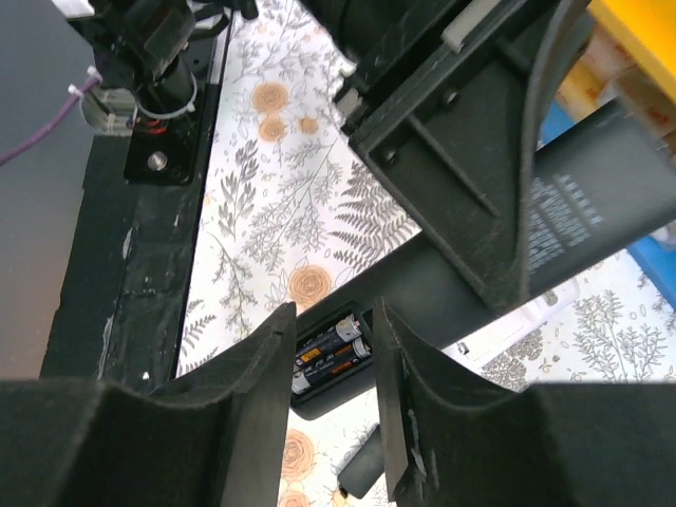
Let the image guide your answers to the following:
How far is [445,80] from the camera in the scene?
0.466 ft

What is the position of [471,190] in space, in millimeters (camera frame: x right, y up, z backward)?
(48, 24, -150)

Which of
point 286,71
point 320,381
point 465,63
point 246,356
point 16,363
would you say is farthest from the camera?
point 286,71

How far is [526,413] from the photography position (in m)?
0.036

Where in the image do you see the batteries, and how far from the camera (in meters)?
[334, 357], 0.179 meters

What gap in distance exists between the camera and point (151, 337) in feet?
1.244

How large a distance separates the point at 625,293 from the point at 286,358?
1.284 ft

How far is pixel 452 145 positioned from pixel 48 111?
0.480 m

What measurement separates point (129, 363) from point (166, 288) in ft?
0.243

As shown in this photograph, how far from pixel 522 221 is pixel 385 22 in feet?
0.304

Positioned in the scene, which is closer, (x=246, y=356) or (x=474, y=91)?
(x=246, y=356)

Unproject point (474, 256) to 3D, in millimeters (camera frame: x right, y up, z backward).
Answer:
(50, 1, -153)

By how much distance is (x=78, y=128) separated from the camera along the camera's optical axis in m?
0.443

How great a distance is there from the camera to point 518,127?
14.5cm

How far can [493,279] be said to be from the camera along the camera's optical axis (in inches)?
5.94

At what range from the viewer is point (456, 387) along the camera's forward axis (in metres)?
0.076

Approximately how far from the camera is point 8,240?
40.6cm

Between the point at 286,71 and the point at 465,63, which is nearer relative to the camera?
the point at 465,63
